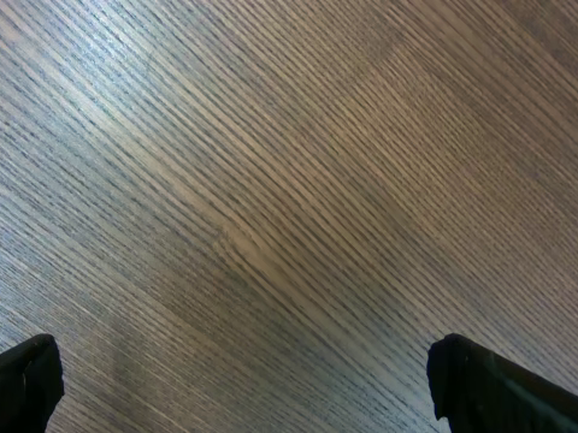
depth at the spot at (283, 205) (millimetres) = 140
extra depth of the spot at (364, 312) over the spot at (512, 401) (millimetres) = 75
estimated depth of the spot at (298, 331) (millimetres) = 144
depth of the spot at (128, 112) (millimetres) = 127
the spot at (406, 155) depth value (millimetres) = 148
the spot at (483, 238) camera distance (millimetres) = 157
